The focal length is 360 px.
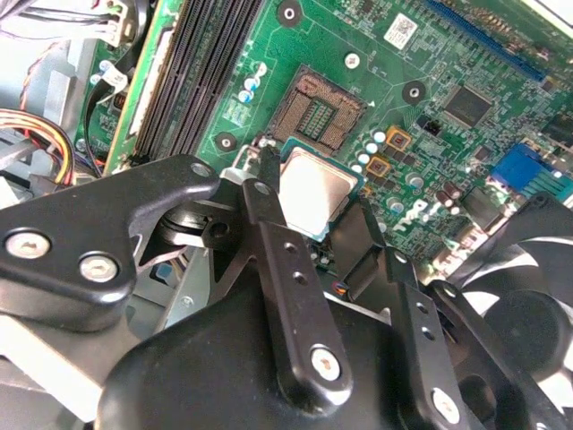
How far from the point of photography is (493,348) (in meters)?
0.102

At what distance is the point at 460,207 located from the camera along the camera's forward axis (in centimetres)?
21.9

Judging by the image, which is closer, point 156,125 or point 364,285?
point 364,285

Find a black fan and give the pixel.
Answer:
(528, 314)

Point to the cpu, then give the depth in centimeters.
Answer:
(314, 183), 14.7 centimeters

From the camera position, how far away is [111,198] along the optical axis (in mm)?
79

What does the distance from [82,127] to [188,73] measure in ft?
0.244

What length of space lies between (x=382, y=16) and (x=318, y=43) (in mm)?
33

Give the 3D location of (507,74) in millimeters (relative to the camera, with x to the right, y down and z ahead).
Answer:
(114, -71, 180)

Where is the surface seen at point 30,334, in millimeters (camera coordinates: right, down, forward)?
(-42, 20, 58)

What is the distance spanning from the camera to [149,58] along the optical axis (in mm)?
156

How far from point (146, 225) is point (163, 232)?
15 millimetres

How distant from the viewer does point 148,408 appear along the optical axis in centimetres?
5.0

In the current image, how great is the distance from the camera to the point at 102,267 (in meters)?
0.064

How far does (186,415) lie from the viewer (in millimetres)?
52

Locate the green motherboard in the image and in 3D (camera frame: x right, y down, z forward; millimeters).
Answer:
(429, 54), at (72, -80, 177)

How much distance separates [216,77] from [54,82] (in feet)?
0.315

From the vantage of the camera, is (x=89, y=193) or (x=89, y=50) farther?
(x=89, y=50)

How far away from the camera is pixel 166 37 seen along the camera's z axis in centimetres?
16.1

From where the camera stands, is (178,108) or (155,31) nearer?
(155,31)
